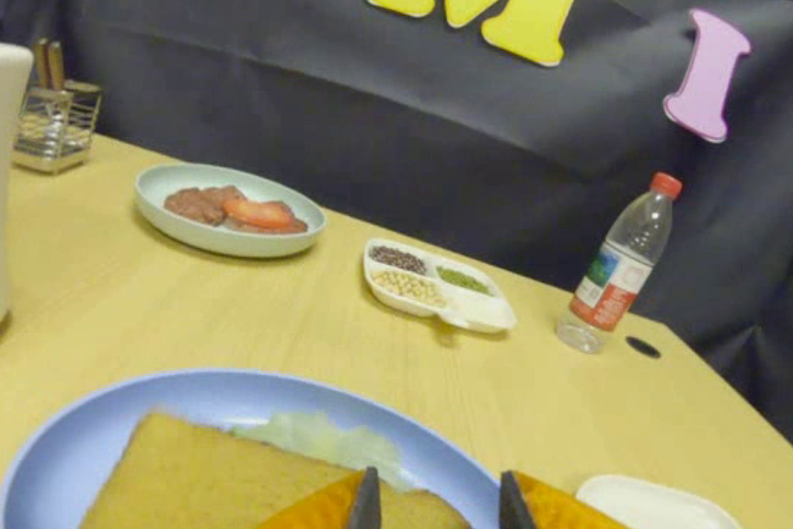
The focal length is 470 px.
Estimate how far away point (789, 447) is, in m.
0.416
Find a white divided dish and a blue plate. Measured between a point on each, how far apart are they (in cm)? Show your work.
White divided dish: pixel (407, 290), depth ≈ 44.2 cm
Blue plate: pixel (221, 398), depth ≈ 20.2 cm
Difference across the image ≈ 8.7 cm
Depth difference = 44.2 - 20.2 = 24.0 cm
Distance = √(difference across the image² + depth difference²) = √(8.7² + 24.0²) = 25.5 cm
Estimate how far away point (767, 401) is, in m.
0.827
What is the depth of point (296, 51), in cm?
63.5
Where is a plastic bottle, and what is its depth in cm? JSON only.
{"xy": [645, 225], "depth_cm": 46.3}
